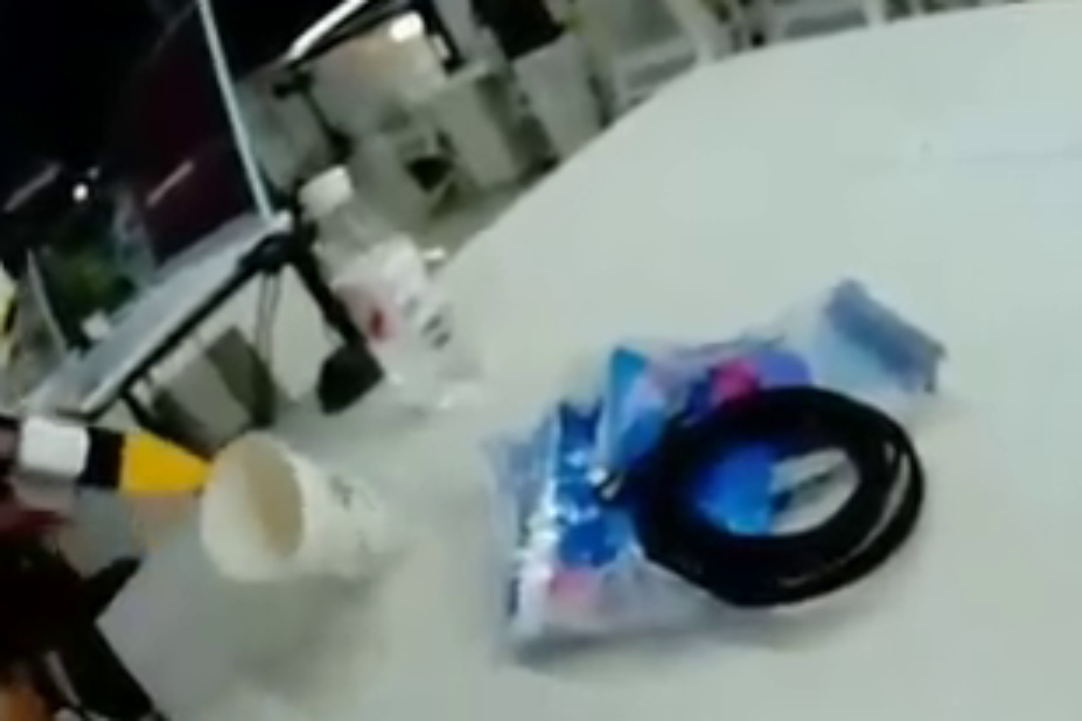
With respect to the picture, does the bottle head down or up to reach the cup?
Down
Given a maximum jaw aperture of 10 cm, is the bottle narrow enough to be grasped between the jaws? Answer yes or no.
Yes
